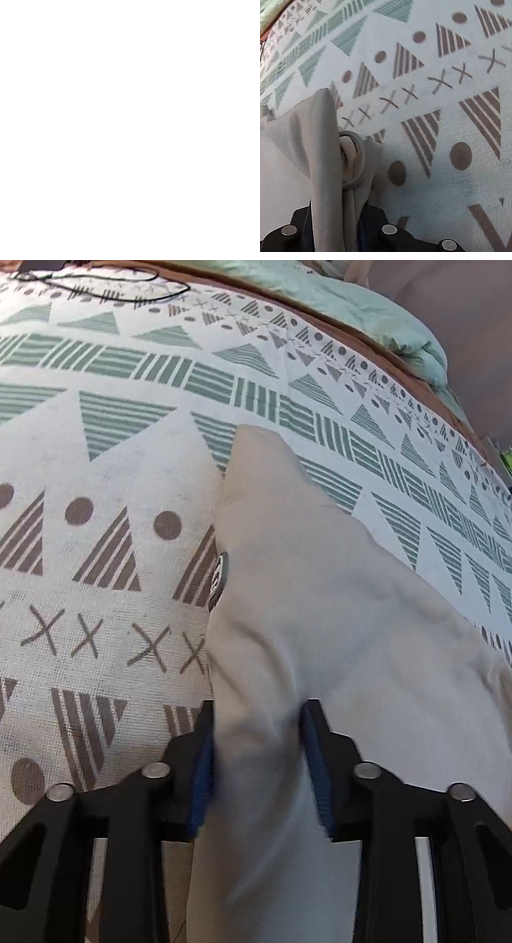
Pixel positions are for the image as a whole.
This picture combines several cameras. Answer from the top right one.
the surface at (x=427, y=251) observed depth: 6.6 centimeters
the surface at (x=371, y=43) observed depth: 20.2 centimeters
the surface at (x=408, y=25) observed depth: 18.1 centimeters
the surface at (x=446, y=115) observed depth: 12.5 centimeters
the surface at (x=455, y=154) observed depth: 11.2 centimeters
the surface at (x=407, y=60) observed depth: 16.3 centimeters
